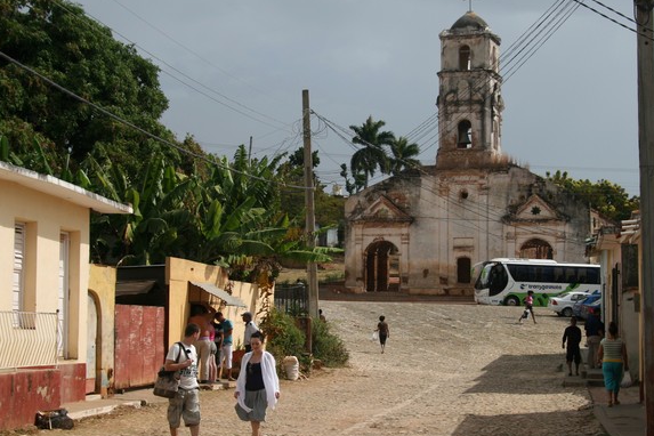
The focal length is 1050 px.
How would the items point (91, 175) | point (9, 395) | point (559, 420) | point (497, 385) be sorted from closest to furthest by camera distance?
point (9, 395) < point (559, 420) < point (497, 385) < point (91, 175)

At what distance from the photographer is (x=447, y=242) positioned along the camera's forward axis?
202ft

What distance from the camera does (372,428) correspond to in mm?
15974

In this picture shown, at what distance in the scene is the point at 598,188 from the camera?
75656mm

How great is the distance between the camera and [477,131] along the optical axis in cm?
6099

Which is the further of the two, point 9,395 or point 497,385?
point 497,385

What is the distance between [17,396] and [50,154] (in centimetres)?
2032

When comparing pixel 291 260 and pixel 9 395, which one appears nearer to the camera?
pixel 9 395

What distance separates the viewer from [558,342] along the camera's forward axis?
39167mm

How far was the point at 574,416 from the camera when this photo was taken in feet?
58.9

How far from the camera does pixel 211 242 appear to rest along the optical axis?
2582 centimetres

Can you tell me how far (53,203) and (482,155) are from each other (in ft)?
151

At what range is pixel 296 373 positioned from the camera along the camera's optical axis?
1013 inches

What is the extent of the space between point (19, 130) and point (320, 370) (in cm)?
1220

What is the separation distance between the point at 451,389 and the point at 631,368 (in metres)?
4.85

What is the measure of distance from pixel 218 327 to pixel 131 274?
229 centimetres

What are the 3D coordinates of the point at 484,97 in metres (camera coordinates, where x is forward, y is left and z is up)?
(59.74, -8.98, 6.86)

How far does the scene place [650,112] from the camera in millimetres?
11294

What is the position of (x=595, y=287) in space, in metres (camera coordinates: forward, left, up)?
(53.99, -13.92, -3.58)

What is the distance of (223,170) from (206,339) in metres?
7.30

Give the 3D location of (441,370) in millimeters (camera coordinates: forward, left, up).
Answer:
(31356, -3429, -4579)

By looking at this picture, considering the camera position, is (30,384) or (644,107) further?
(30,384)

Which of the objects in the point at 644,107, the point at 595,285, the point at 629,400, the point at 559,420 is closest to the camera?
the point at 644,107
